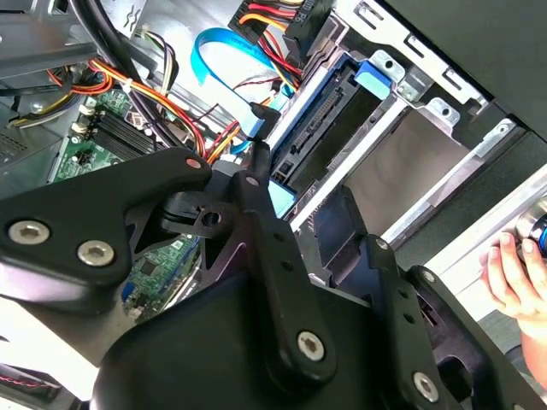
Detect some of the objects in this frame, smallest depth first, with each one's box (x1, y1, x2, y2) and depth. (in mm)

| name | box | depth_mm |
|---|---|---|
| black power connector | [283, 0, 333, 67] | 121 |
| black cable | [69, 0, 182, 146] | 207 |
| orange and red wire | [47, 70, 114, 96] | 272 |
| black cable | [0, 85, 60, 97] | 292 |
| green circuit board | [50, 91, 198, 322] | 412 |

